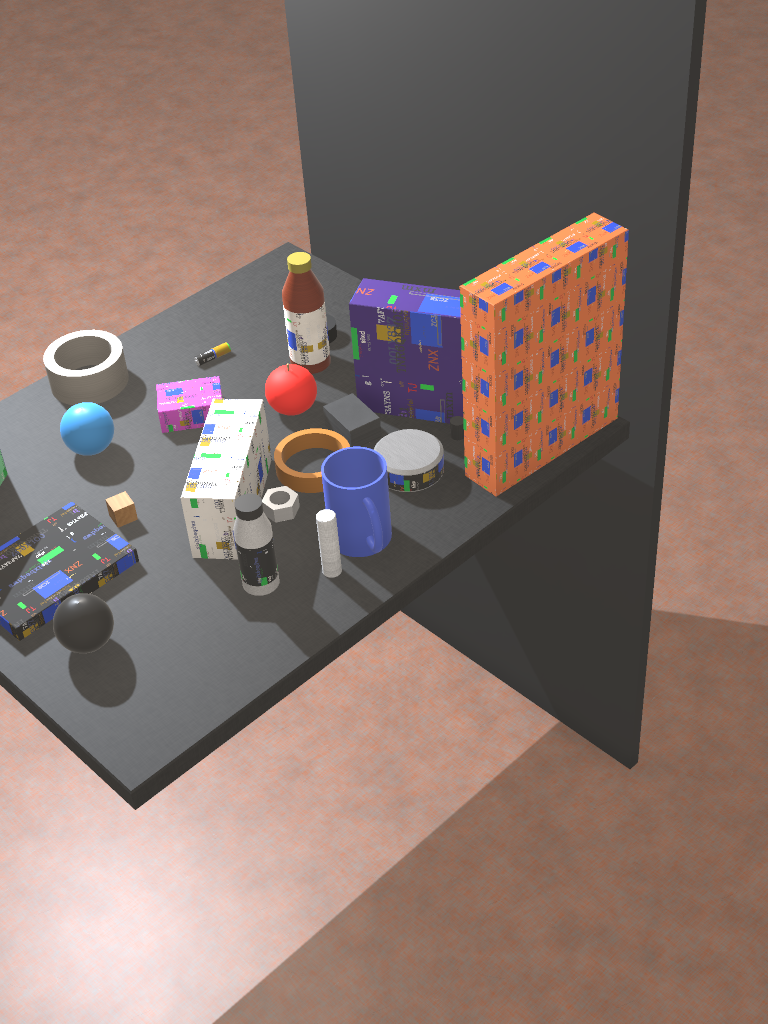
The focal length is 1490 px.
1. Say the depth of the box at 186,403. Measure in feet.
6.2
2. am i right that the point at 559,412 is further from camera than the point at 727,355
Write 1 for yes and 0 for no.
0
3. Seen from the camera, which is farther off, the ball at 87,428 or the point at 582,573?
point at 582,573
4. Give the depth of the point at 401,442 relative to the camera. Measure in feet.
5.9
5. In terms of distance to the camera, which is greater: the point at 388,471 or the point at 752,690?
point at 752,690
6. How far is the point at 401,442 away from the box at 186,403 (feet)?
0.9
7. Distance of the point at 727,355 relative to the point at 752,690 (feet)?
3.1
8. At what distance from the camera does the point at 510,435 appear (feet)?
5.7
